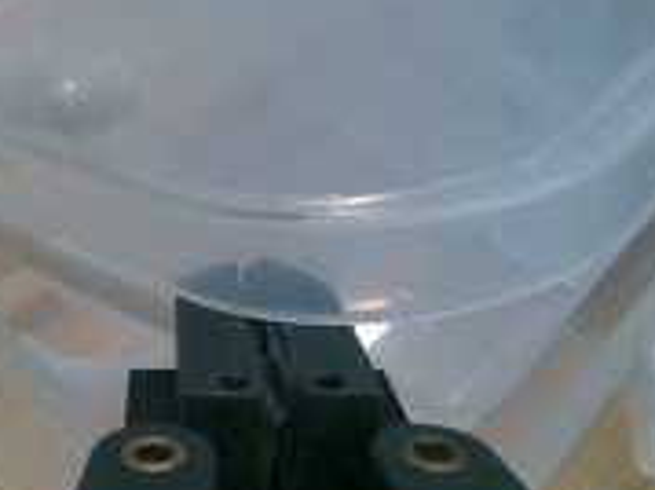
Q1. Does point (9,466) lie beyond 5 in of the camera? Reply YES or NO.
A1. YES

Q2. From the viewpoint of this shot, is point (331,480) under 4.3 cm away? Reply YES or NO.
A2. NO

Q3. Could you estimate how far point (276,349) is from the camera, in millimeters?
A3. About 91 mm.

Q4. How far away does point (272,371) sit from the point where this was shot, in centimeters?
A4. Approximately 8.8 cm.

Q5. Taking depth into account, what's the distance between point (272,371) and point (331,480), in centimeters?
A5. roughly 1.4 cm

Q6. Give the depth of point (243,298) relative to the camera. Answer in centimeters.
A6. 9.6 cm from the camera.

